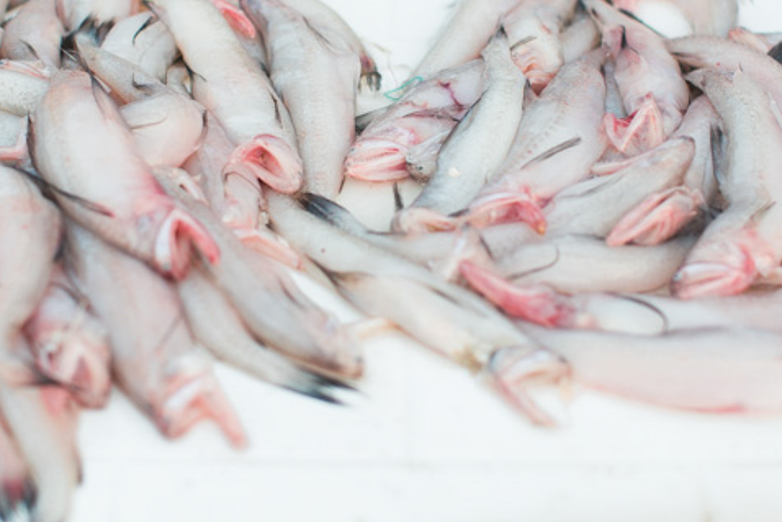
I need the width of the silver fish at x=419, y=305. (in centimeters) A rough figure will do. 3 cm
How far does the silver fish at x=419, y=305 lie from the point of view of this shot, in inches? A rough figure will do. 39 in
